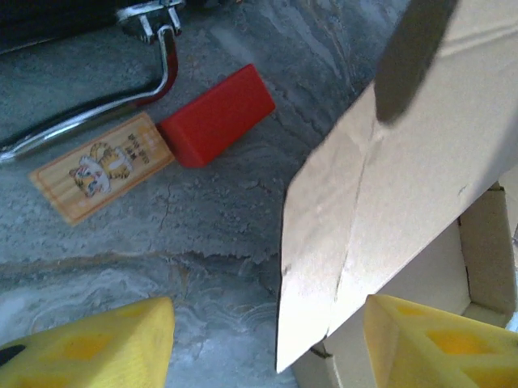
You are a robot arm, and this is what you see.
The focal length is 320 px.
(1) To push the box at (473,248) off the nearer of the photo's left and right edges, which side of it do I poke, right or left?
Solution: left
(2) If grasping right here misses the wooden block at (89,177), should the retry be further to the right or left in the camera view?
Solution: left
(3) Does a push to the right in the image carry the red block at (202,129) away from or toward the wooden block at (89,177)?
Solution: away from
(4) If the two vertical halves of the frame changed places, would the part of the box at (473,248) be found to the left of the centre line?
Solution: yes
